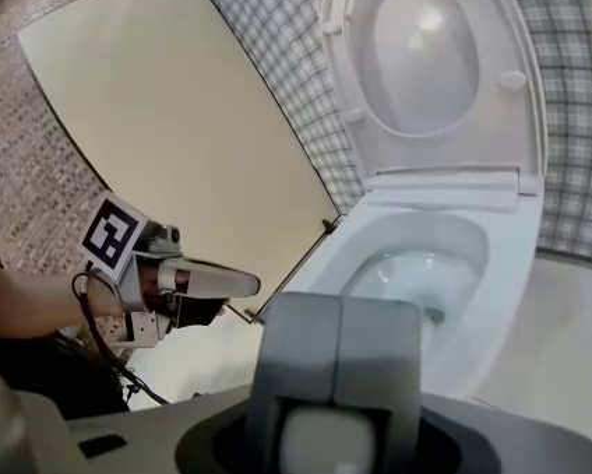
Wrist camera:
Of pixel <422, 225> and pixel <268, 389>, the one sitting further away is pixel <422, 225>.
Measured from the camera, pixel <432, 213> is 34.6 centimetres away.
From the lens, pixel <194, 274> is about 20.6 centimetres away.
